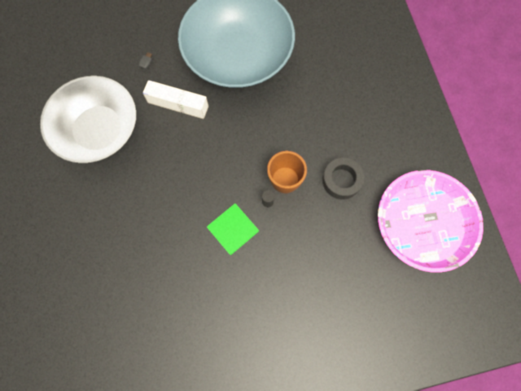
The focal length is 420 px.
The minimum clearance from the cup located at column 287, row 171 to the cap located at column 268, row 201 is 0.7 centimetres.
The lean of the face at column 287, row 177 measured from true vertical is 90°.
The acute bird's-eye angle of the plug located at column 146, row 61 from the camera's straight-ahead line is 23°.
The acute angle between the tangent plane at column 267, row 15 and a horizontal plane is 47°.
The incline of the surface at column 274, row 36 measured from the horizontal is 38°.
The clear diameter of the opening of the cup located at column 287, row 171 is 4.3 centimetres.
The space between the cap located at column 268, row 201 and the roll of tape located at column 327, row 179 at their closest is 6.8 centimetres.
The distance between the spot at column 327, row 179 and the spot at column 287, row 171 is 5.5 centimetres.
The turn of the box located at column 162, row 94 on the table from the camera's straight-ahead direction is 72°.
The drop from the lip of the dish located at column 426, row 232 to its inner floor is 2.0 centimetres.
